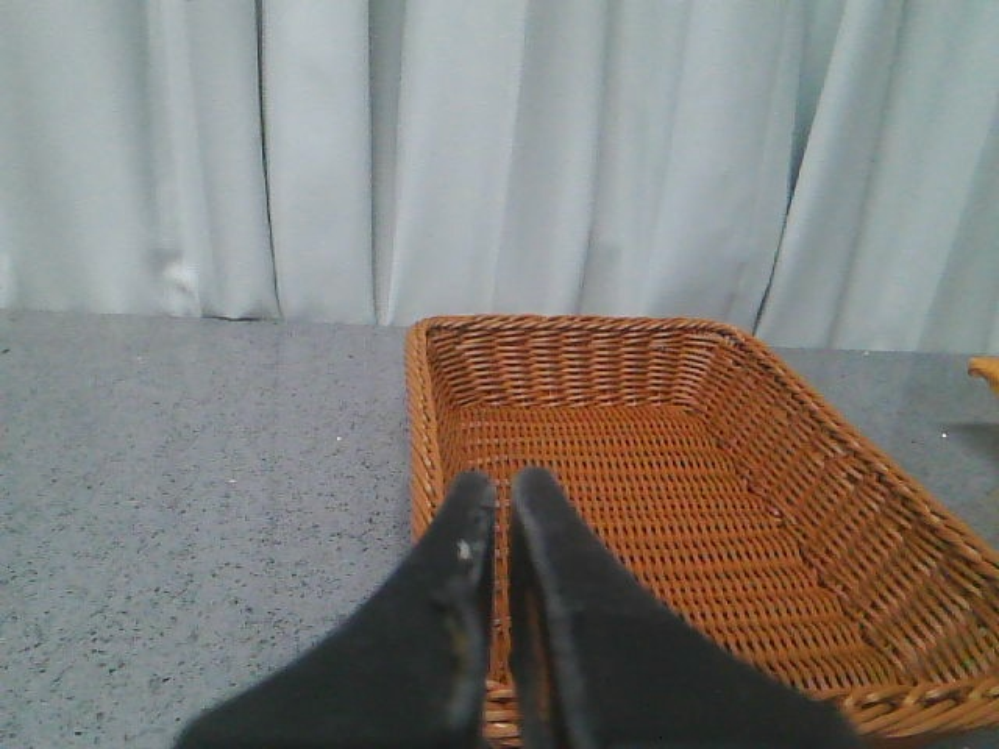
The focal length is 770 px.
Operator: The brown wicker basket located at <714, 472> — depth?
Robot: Somewhere near 18.6 inches.
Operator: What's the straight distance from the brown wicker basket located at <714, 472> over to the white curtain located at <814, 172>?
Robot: Roughly 12.0 inches in a straight line.
